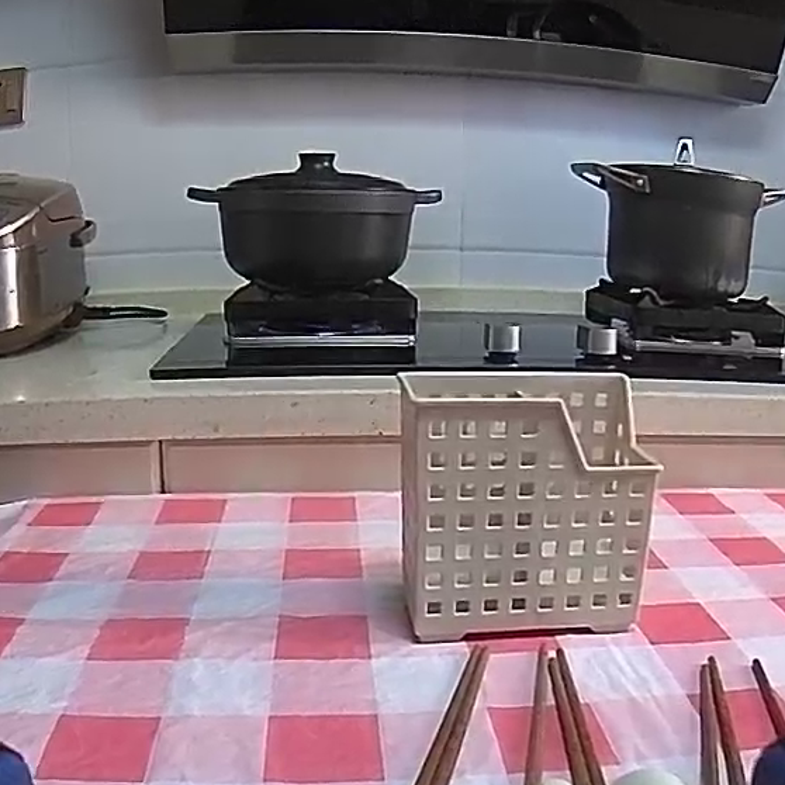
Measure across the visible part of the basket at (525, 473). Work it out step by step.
True size ~ 14.7 cm
Edge pixels: (403, 506), (652, 506)
Size in the image = 652 - 403 = 249 px
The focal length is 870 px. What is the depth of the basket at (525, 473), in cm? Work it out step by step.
Depth = focal length * true size / size in the image = 870 * 14.7 / 249 = 51.4 cm
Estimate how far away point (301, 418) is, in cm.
74.3
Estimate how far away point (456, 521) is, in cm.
49.1
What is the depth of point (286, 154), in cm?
122.4
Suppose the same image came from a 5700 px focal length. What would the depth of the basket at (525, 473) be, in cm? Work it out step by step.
Depth = focal length * true size / size in the image = 5700 * 14.7 / 249 = 336.5 cm
